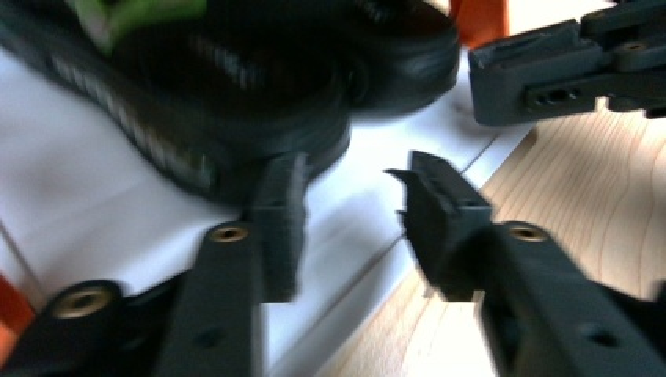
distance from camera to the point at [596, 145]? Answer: The z-distance from the camera to the point at [596, 145] is 7.5 in.
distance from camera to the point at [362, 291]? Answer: The z-distance from the camera to the point at [362, 291] is 4.4 in.
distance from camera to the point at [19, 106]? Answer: The z-distance from the camera to the point at [19, 106] is 5.4 in.
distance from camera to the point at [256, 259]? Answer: The z-distance from the camera to the point at [256, 259] is 2.5 in.
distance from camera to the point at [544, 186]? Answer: The z-distance from the camera to the point at [544, 186] is 6.5 in.
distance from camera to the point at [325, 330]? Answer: The z-distance from the camera to the point at [325, 330] is 4.1 in.
